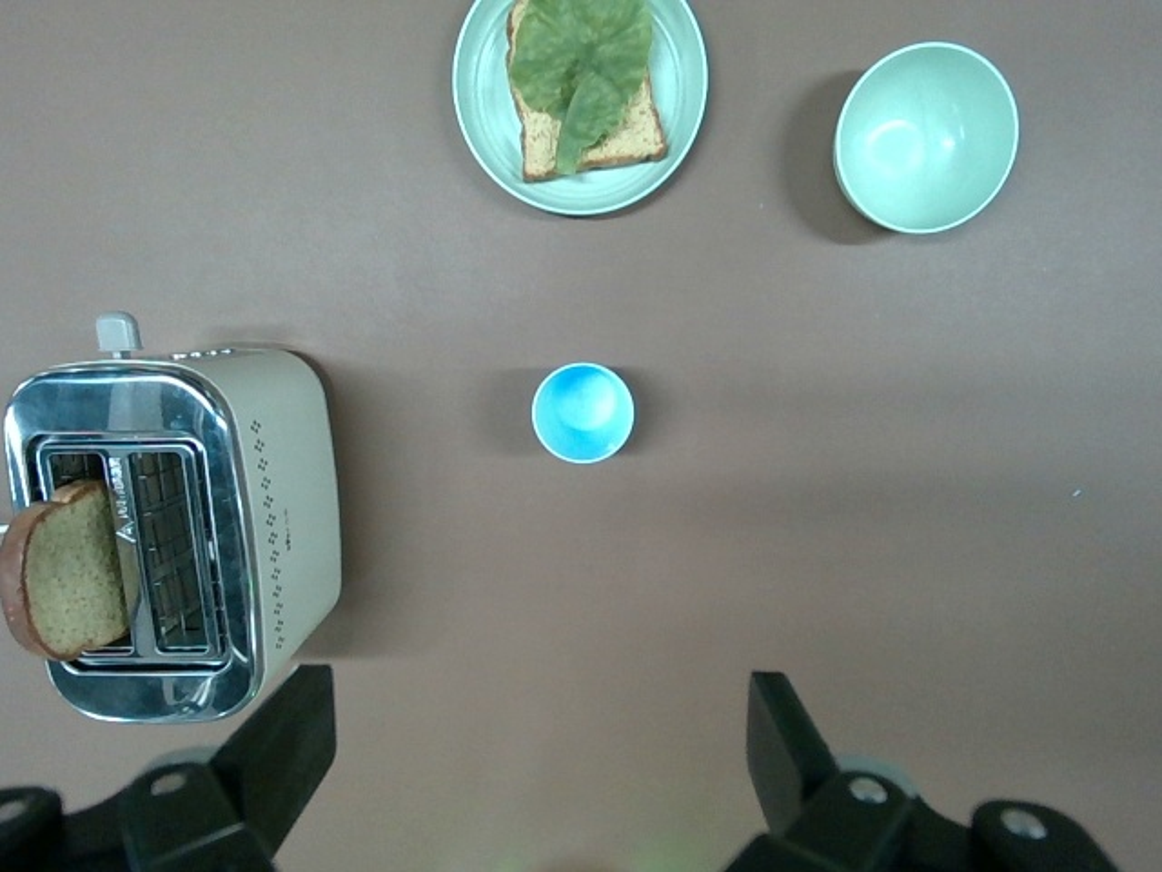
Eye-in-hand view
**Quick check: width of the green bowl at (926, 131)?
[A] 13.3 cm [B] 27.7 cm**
A

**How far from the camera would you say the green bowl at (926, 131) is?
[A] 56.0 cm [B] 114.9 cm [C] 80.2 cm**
A

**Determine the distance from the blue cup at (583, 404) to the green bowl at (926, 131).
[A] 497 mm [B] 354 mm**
B

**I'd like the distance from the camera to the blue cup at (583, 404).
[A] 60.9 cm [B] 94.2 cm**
A

